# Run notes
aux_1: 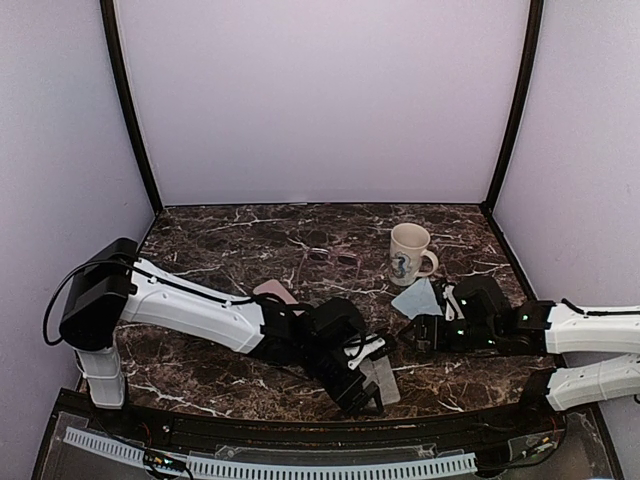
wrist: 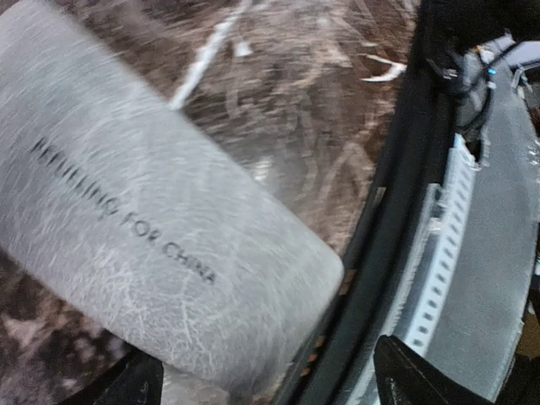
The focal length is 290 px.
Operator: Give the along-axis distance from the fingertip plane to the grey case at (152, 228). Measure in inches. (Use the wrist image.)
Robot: ~0.2 in
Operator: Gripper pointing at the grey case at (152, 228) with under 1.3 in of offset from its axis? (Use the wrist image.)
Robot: Nope
